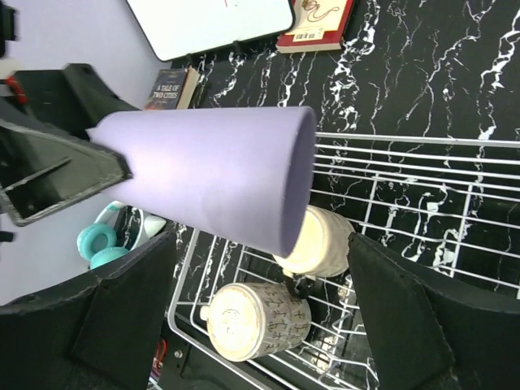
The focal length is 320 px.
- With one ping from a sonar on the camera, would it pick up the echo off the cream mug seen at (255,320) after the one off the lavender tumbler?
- Yes
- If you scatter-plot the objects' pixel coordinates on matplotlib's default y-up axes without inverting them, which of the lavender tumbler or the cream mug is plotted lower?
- The lavender tumbler
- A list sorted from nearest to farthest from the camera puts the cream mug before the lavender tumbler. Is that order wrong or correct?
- Wrong
